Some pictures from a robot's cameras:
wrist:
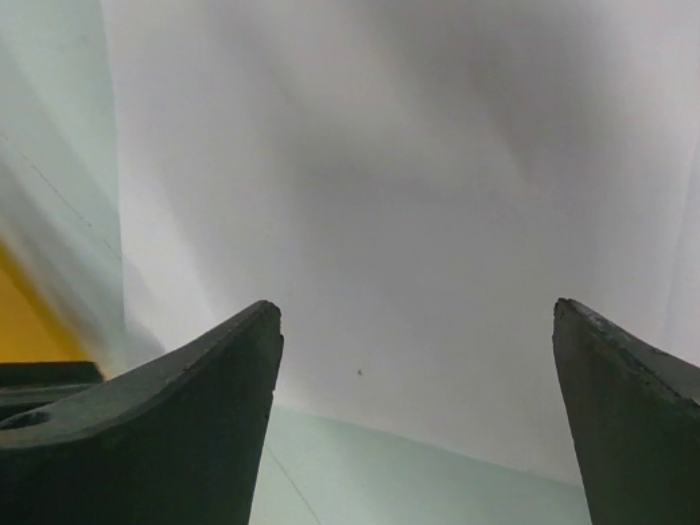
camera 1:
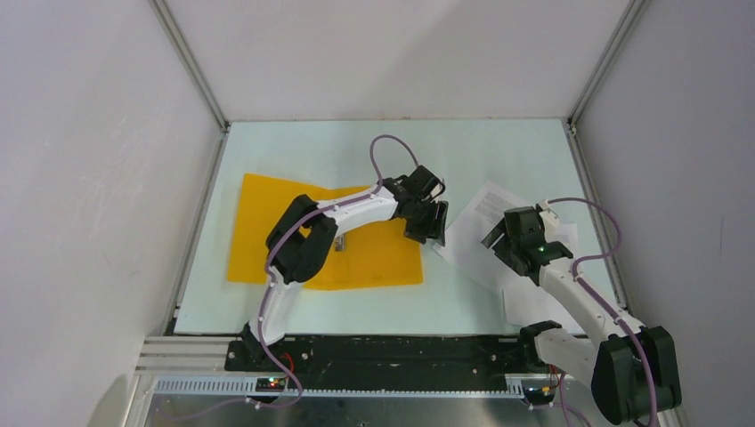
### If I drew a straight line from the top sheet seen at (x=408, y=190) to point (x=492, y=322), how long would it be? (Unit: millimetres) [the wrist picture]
about 54 millimetres

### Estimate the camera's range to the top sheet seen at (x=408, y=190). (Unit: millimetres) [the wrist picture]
about 196 millimetres

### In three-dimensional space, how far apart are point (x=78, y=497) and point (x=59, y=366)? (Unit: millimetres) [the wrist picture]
about 215 millimetres

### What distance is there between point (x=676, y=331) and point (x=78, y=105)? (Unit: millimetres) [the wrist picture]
about 243 millimetres

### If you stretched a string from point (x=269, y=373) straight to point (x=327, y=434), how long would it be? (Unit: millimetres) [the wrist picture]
about 114 millimetres

